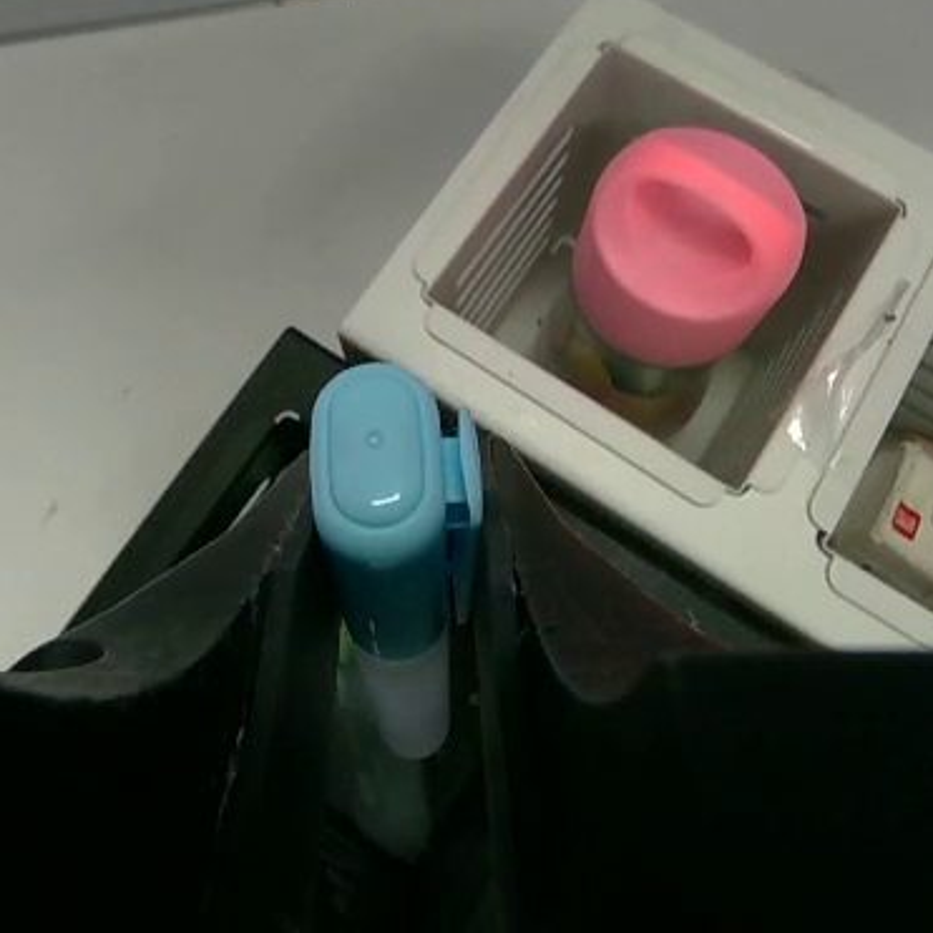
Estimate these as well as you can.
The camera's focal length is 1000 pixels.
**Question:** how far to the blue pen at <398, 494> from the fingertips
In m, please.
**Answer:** 0.043 m

